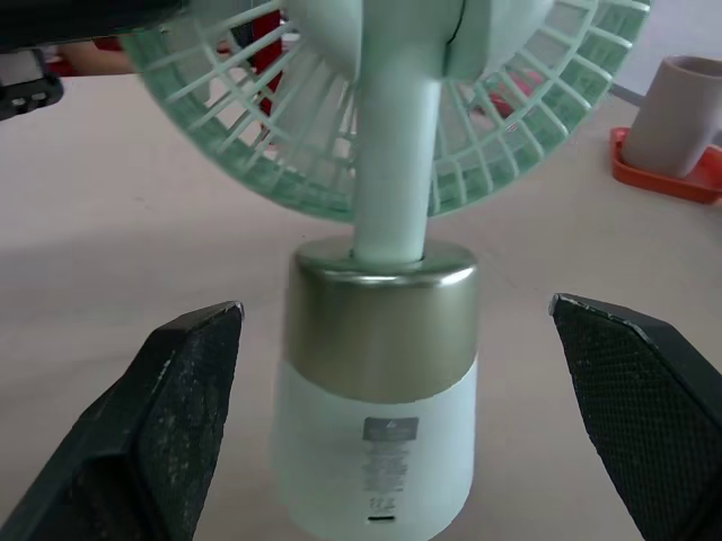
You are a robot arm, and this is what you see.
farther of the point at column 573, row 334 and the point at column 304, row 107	the point at column 304, row 107
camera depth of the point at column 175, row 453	0.065m
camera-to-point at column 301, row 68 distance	0.103m
